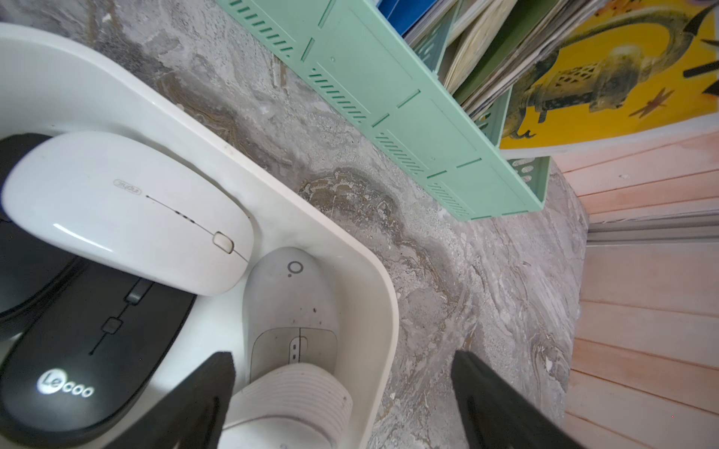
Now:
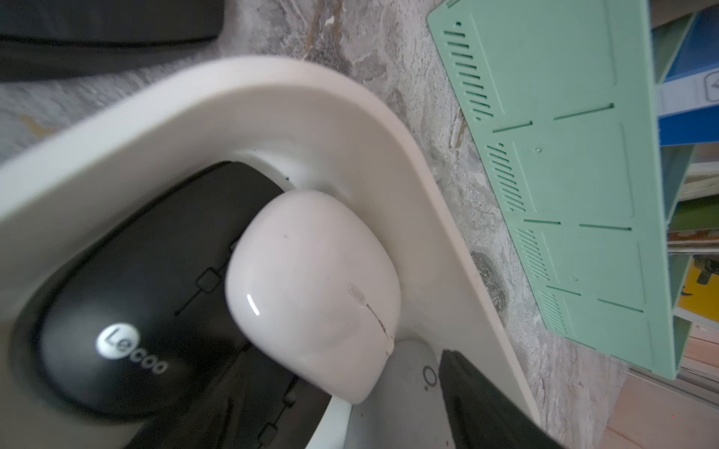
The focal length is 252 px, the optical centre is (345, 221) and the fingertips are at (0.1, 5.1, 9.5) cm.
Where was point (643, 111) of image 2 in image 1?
out of view
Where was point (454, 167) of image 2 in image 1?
[286, 102]
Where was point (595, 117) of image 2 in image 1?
[335, 11]
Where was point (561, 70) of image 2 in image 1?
out of view
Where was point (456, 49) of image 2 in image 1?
[237, 6]
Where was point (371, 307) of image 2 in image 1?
[155, 198]
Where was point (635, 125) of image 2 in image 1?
[355, 4]
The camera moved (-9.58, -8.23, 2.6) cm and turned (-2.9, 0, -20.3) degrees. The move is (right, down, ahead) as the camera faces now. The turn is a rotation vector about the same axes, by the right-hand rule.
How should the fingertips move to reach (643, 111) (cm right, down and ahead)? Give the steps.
Same point in image 1: out of view, so can't triangulate
Depth ≈ 12.6 cm
Right of the camera ≈ 15.0 cm
Down from the camera ≈ -5.1 cm
Offset = (right, down, depth) - fingertips = (15.0, -5.1, 12.6) - (0.1, 5.1, 9.5) = (14.9, -10.2, 3.1) cm
Would closing now pinch that exact spot? no
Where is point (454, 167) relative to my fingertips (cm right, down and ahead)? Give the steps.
Same point in image 1: (286, 102)
Lens distortion: small
Without the rotation = (286, 102) rotated by (2.9, 0, 20.3) degrees = (333, 73)
Parallax in x = 333 - 454 = -121 px
Pixels from centre = 333 - 345 = -12 px
Depth = (focal length * move right - pixels from centre * move ahead) / parallax = (252 * (-9.58) - (-12) * 2.6) / (-121) = (-2414.16 - (-31.2)) / (-121) = -2382.96 / (-121) = 19.7 cm
Right of the camera ≈ 8.6 cm
Down from the camera ≈ -3.9 cm
Offset = (right, down, depth) - fingertips = (8.6, -3.9, 19.7) - (0.1, 5.1, 9.5) = (8.5, -9.0, 10.2) cm
Would closing now pinch that exact spot? no
